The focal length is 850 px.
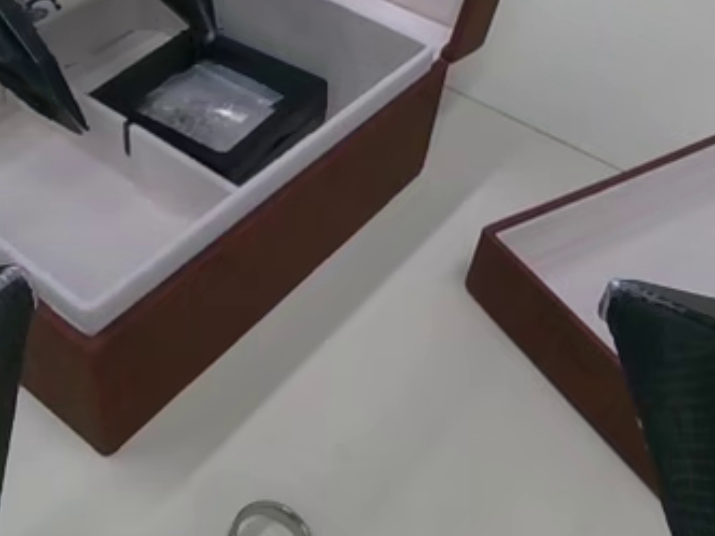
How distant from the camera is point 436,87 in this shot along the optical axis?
0.990 feet

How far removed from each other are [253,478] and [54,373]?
0.063m

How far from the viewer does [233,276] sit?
0.799 ft

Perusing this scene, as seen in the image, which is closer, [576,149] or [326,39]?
[326,39]

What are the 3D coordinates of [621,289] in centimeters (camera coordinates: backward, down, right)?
(-10.4, 0.3, 3.1)

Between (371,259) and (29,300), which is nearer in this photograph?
(29,300)

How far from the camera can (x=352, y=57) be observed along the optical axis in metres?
0.313

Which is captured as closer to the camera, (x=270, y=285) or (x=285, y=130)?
(x=270, y=285)

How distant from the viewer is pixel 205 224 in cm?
22.4

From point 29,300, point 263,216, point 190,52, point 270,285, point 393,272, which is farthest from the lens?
point 190,52

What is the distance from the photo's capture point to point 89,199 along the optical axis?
0.963 ft

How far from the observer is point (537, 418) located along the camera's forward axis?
0.266 metres

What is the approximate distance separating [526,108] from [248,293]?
17.6 cm

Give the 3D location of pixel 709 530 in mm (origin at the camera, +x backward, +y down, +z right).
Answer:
(-88, 26, 34)

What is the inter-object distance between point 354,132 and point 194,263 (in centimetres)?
7.5

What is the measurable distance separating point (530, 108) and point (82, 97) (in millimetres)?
192

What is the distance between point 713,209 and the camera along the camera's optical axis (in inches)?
12.85

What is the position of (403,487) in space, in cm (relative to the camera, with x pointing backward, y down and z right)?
(-24.4, 6.2, 1.2)

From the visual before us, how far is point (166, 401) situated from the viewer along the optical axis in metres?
0.247

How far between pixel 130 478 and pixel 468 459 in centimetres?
9.8

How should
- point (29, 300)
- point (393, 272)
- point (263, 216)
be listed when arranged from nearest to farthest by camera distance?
point (29, 300), point (263, 216), point (393, 272)

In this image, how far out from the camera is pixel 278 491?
23.7 cm

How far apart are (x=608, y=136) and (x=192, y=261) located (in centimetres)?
21.7
